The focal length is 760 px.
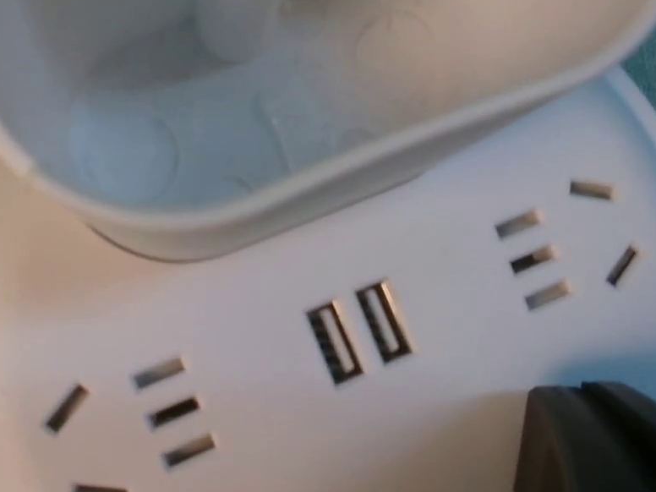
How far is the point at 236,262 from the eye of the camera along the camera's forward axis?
10.7 cm

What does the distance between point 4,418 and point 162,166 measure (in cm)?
4.1

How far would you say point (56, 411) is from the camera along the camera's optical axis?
0.101 metres

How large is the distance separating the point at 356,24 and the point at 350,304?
0.140ft

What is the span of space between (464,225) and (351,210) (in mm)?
17

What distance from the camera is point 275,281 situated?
10.7cm

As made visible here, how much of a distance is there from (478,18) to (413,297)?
4.1cm

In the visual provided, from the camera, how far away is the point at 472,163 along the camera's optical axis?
0.374 ft

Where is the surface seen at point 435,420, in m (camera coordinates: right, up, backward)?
(0.015, -0.025, -0.111)

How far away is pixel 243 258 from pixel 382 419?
30mm

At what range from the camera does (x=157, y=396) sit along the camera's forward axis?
104 millimetres

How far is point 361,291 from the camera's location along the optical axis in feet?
0.361

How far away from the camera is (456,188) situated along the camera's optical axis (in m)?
0.113

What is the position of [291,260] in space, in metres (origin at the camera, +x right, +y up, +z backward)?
(-0.005, -0.002, -0.108)

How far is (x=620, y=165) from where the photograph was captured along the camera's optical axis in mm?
119

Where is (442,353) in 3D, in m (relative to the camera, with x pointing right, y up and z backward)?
(0.017, -0.016, -0.112)

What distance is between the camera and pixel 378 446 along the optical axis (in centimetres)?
10.9

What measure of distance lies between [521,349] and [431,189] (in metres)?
0.027
